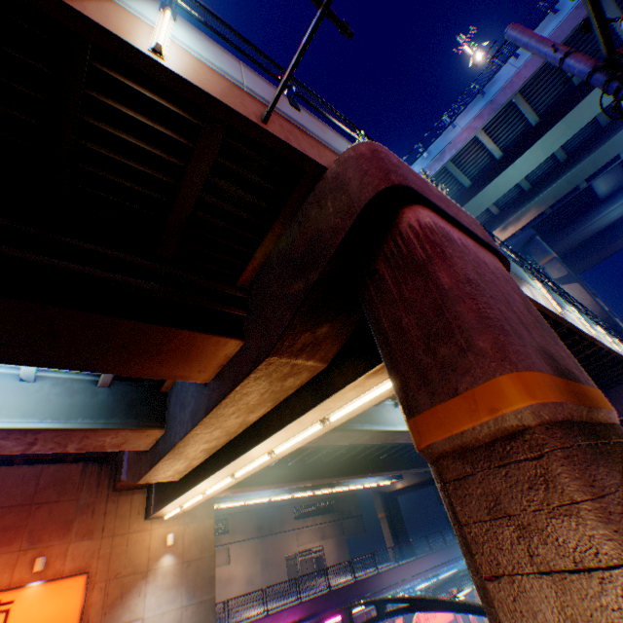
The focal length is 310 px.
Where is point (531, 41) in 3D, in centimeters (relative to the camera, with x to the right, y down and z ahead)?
(322, -397, 457)

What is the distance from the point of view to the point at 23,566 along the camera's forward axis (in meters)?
11.5

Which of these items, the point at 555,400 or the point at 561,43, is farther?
the point at 561,43

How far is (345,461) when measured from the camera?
27281 mm

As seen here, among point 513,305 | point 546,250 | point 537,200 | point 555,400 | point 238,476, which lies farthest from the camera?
point 546,250

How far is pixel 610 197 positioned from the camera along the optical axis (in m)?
31.3

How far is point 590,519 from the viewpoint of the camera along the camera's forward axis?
246 centimetres

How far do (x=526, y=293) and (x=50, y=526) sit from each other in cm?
2014

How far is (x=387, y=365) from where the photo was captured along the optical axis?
4184 mm

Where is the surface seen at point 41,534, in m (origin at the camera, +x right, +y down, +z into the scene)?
(-10.54, 8.72, 12.16)

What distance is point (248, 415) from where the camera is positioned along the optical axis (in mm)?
7945

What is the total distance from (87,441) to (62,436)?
0.78m

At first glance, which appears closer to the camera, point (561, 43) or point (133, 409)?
point (133, 409)

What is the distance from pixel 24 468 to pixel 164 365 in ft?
38.9

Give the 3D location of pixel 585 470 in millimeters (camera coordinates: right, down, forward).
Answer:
(2347, 1363, 2668)

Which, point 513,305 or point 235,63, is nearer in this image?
point 513,305

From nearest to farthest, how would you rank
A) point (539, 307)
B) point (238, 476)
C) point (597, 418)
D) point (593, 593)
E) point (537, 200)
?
point (593, 593) → point (597, 418) → point (238, 476) → point (539, 307) → point (537, 200)

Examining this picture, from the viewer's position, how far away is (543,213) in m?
30.3

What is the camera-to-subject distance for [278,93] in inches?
182

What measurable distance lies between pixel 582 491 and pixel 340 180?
4743 millimetres

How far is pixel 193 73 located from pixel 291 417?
6.51m

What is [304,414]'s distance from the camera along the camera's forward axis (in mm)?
6812

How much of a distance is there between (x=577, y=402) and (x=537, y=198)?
97.3 ft
